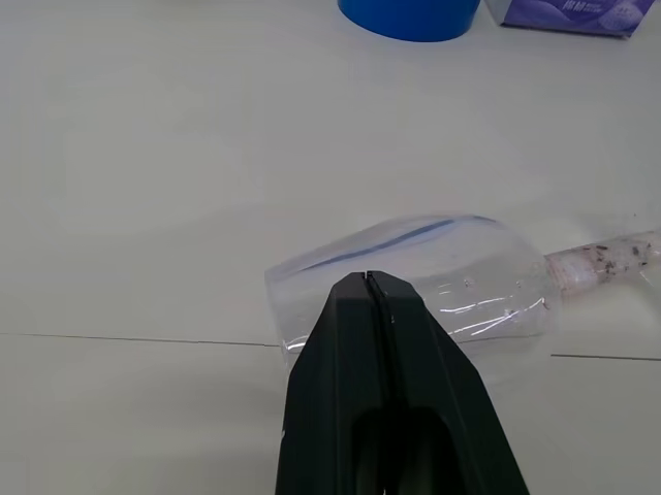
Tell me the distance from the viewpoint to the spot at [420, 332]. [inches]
2.7 inches

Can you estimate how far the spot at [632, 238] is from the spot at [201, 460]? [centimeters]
21.0 centimeters

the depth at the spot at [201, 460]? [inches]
5.0 inches

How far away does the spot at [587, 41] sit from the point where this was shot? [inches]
13.4 inches

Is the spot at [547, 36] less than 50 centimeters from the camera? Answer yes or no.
yes

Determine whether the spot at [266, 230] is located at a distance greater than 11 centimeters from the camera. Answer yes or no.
yes

